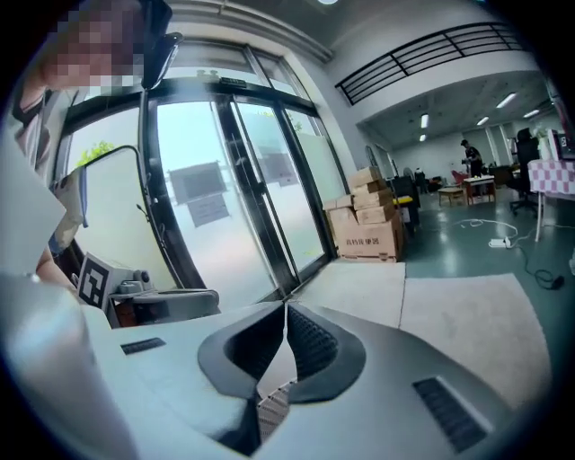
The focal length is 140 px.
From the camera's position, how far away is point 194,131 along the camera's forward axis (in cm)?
92.5

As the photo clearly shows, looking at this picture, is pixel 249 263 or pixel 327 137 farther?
pixel 327 137

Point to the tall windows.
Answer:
(207,199)

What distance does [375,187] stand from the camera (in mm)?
1196

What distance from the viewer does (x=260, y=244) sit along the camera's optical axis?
122.2 centimetres

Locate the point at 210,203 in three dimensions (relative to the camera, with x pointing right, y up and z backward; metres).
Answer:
(-0.631, 0.260, -1.020)

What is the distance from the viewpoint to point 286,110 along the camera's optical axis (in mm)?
1610

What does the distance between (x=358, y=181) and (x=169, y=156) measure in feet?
5.717

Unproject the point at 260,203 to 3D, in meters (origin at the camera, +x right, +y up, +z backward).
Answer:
(-0.246, 0.295, -1.241)

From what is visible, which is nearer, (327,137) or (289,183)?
(289,183)

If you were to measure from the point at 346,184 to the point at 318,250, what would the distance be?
4.397ft

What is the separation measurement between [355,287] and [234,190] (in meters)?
1.393

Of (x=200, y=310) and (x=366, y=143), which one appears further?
(x=366, y=143)

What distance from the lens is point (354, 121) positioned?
240.7cm

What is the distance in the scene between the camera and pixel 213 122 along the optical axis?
3.363ft

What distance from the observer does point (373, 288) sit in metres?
0.990

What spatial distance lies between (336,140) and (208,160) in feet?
6.882

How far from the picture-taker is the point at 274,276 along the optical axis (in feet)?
4.169
